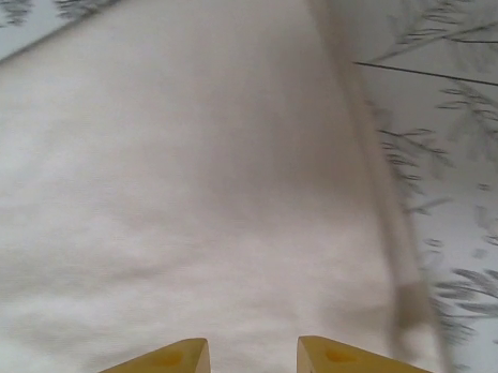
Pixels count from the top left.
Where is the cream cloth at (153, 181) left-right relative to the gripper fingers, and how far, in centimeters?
left by 3.5

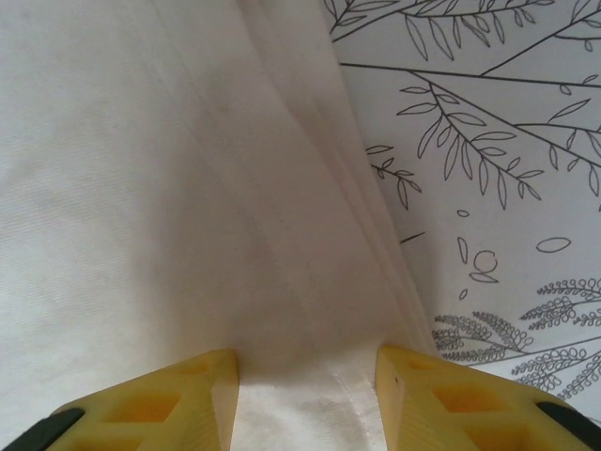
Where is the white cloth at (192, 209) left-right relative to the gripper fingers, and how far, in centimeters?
left by 2.8

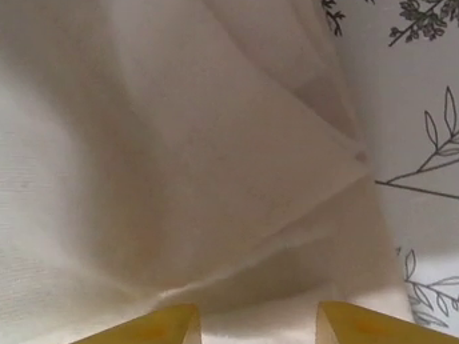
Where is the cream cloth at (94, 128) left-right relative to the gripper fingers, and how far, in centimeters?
left by 3.0

